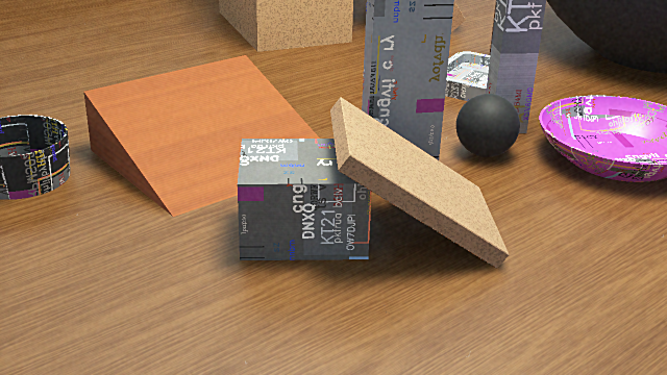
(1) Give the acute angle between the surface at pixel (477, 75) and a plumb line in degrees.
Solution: 90 deg
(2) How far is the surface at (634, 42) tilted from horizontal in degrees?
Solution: 48 deg
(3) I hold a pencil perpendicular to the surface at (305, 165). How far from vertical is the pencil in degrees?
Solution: 0 deg
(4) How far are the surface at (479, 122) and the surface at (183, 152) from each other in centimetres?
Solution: 19 cm
